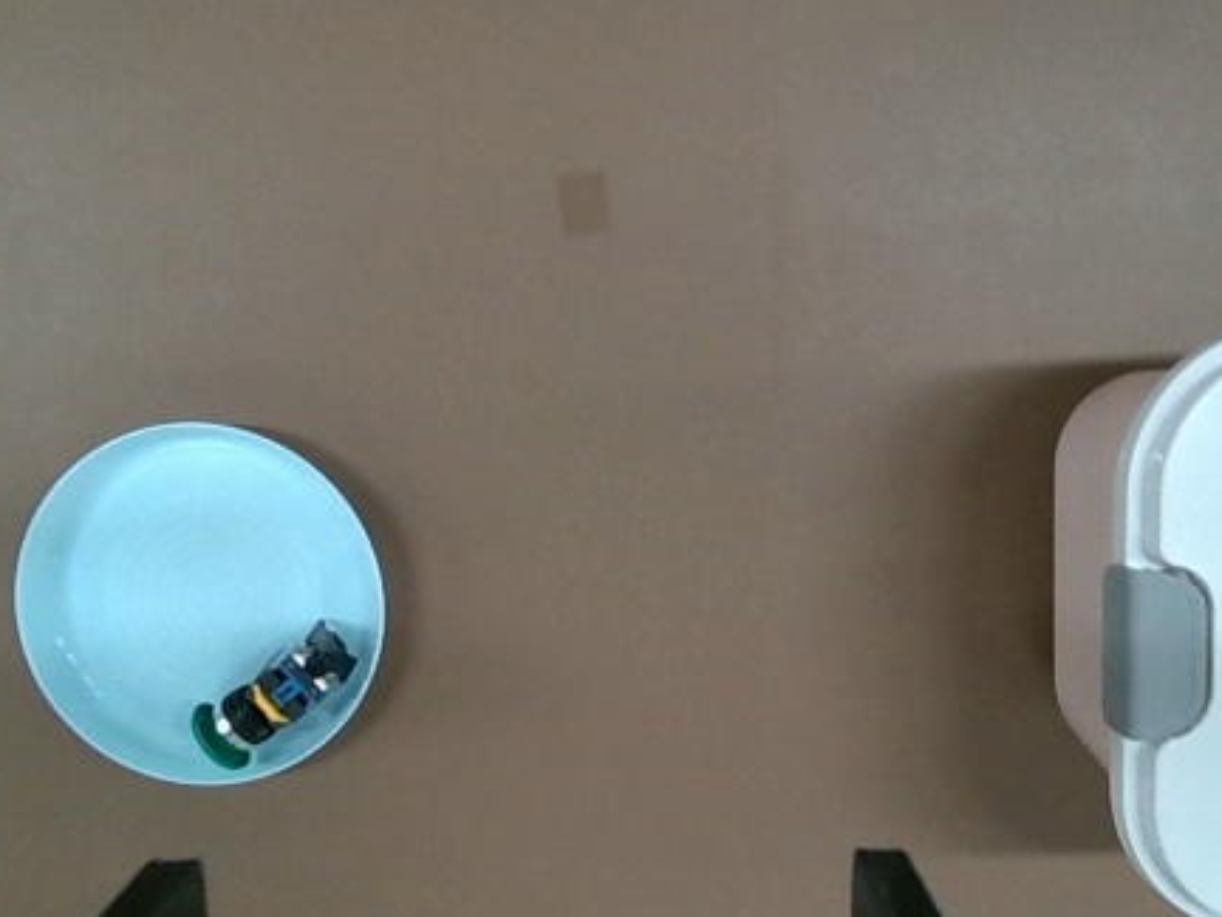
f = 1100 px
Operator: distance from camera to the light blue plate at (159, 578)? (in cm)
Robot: approximately 55.8 centimeters
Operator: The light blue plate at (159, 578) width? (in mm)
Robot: approximately 186 millimeters
